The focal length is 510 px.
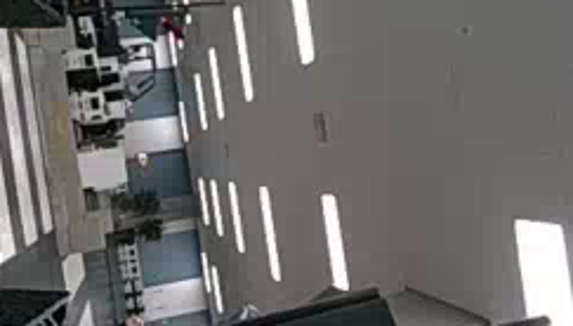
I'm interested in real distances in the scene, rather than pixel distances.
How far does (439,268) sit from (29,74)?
17.069ft

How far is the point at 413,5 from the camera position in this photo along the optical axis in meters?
2.826

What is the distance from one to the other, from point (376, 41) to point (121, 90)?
7.559 meters

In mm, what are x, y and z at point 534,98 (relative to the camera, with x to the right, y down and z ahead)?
(988, -261, 2103)

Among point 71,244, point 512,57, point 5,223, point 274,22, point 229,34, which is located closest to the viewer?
point 512,57

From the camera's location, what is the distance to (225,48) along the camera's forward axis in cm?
780.6

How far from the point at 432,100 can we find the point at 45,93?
5.479m

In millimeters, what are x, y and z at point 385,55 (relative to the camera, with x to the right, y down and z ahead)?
(609, -668, 3213)

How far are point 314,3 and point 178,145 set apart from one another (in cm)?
1050.9

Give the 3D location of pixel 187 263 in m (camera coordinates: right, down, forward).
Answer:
(-2.904, 2.920, 14.834)

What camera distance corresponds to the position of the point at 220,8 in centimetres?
773.0

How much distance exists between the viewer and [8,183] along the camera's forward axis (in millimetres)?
4243

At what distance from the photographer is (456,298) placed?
2.852 m

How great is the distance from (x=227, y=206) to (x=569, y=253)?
7978 mm

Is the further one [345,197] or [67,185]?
[67,185]

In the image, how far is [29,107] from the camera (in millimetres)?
5608

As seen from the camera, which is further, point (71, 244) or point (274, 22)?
point (71, 244)

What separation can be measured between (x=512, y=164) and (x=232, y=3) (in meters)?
5.347

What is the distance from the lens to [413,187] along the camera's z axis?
3.128 metres

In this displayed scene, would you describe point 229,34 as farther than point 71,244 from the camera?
Yes

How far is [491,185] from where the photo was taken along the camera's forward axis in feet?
8.009

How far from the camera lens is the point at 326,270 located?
4.918 metres

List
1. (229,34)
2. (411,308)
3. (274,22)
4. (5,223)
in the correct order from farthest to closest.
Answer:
(229,34) → (274,22) → (5,223) → (411,308)
